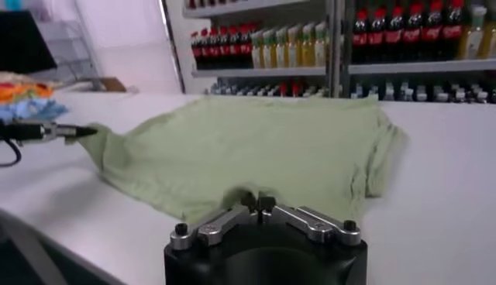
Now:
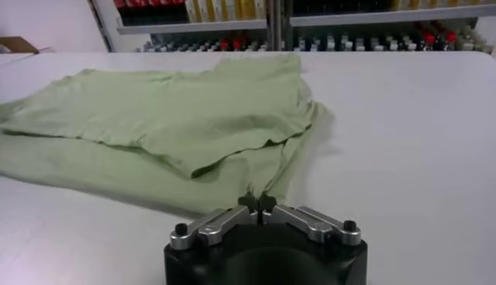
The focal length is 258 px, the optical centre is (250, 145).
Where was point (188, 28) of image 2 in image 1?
[252, 73]
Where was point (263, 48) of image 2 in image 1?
[320, 92]
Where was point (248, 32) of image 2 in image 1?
[306, 78]
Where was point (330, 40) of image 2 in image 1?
[389, 87]
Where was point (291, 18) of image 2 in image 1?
[349, 66]
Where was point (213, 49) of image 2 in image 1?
[273, 91]
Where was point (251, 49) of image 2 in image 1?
[309, 93]
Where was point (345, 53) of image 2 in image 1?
[406, 102]
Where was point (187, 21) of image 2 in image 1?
[252, 67]
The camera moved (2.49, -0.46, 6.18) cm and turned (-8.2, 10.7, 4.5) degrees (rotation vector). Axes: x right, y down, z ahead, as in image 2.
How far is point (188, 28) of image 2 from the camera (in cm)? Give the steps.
Same point in image 1: (252, 73)
Lens distortion: small
Without the rotation = (252, 73) rotated by (8.2, -10.7, -4.5) degrees = (194, 31)
Shift in x = 194 - 188 = 6 px, too small to triangulate
Depth ≈ 133.6 cm
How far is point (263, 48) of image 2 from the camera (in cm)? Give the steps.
Same point in image 1: (320, 92)
Lens distortion: small
Without the rotation = (320, 92) rotated by (8.2, -10.7, -4.5) degrees = (266, 51)
Shift in x = 266 - 263 = 3 px, too small to triangulate
Depth ≈ 134.9 cm
